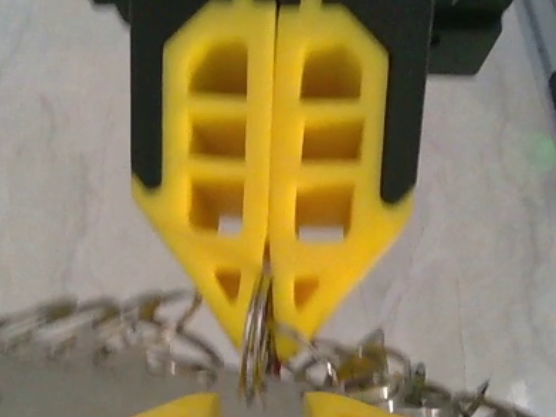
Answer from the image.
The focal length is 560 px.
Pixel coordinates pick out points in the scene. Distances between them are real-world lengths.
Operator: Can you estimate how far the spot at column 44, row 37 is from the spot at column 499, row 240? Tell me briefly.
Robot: I'd say 49 centimetres.
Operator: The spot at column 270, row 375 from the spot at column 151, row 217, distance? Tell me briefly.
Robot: Somewhere around 4 centimetres.
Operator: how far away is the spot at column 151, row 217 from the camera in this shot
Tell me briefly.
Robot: Estimated at 10 centimetres.
